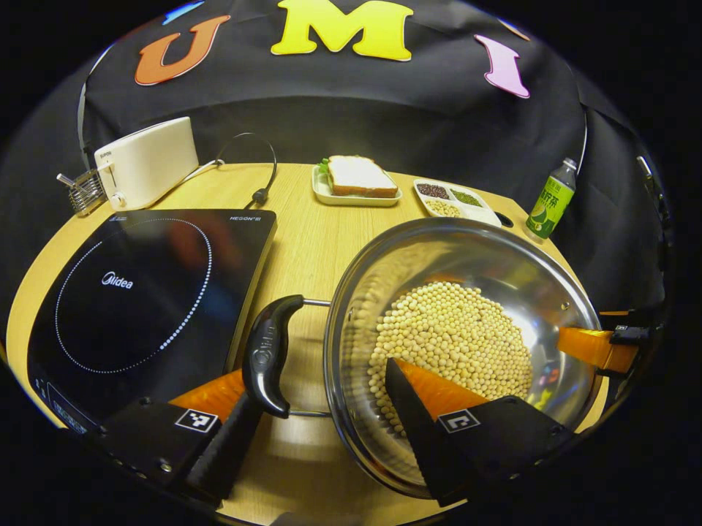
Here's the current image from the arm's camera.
depth to point (387, 340): 176 millimetres
foreground pick, point (274, 201) vs point (333, 98): point (274, 201)
lens-to-point (344, 108) distance: 443 millimetres
point (447, 210) range from camera: 341 millimetres
